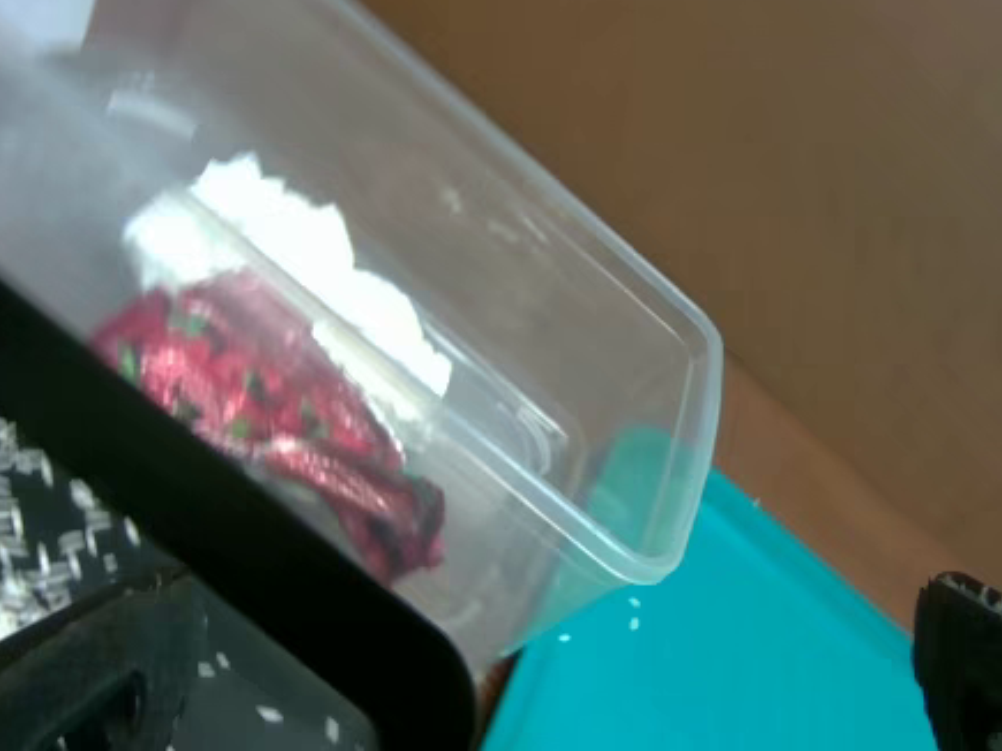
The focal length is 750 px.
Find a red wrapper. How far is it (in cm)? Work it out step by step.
Position in the image: (215, 346)
Endpoints: (150, 296), (441, 526)
Span in pixels = sqrt((441 - 150)**2 + (526 - 296)**2) = 371 px
Actual span ~ 12.1 cm
Distance from the camera = focal length * actual span / span in pixels = 750 * 12.1 / 371 = 24.5 cm
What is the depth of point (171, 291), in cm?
24.8
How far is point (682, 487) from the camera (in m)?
0.248
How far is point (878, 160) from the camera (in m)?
0.543
